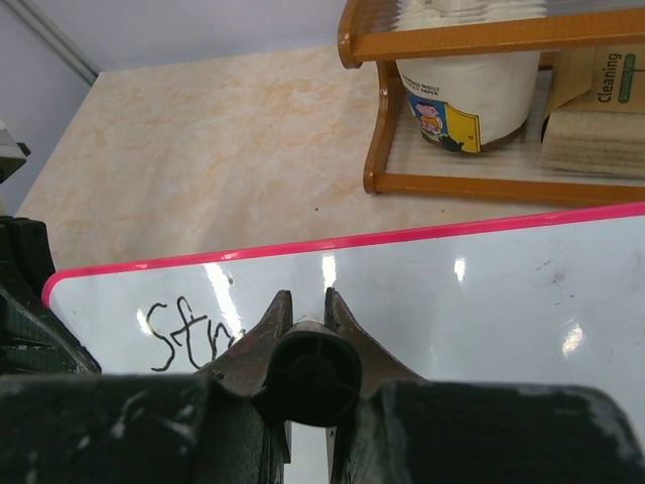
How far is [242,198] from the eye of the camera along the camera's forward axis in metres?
0.509

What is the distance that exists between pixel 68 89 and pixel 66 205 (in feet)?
0.998

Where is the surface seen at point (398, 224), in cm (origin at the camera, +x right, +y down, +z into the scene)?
(8.1, -2.2, 41.9)

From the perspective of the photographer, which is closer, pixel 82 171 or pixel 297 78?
pixel 297 78

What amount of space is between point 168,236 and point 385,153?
29.9cm

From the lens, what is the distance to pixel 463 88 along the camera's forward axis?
0.331m

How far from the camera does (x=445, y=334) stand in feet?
0.638

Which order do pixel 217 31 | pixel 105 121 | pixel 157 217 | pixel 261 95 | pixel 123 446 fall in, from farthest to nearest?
pixel 105 121
pixel 217 31
pixel 261 95
pixel 157 217
pixel 123 446

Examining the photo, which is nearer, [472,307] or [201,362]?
[472,307]

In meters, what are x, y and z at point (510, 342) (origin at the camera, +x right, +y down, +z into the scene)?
(0.089, 0.046, 0.185)

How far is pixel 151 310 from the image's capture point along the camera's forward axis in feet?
0.796

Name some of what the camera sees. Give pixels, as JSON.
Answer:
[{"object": "black pen", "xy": [307, 375]}]

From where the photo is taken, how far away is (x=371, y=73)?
53.6cm

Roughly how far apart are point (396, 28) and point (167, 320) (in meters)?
0.285

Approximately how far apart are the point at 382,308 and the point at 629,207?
118 mm

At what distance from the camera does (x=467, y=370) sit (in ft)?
0.628

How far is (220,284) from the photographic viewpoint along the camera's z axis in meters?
0.228

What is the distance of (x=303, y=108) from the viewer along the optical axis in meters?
0.546
